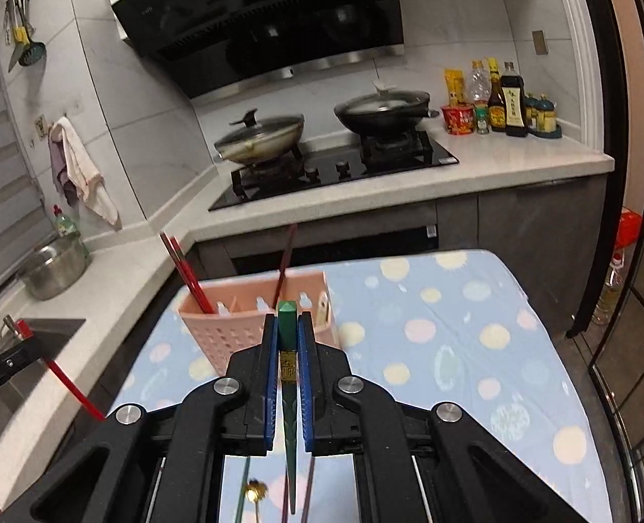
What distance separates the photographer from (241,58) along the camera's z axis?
96.5cm

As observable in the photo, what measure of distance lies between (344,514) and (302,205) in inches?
26.69

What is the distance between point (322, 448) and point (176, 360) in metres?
0.51

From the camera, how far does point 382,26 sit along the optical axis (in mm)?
877

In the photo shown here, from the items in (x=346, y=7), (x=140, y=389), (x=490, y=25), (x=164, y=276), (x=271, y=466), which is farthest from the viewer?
(x=490, y=25)

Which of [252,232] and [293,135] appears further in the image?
[293,135]

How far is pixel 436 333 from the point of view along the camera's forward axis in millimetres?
434

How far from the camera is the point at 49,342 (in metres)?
0.50

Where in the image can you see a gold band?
[288,366]

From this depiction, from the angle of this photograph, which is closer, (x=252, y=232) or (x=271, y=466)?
(x=271, y=466)

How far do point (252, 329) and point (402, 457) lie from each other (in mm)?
320

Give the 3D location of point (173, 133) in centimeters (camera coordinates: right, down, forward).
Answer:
(-55.1, -48.1, 102.7)

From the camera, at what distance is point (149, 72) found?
86.9 centimetres

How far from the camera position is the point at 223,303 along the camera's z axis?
416mm

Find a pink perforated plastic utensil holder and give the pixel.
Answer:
[236,332]

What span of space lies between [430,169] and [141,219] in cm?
85.4

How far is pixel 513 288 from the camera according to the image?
0.46 metres

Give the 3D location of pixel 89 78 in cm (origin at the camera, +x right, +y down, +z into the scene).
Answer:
(-64.2, -51.4, 59.9)

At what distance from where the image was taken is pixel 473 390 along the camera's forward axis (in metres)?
0.34
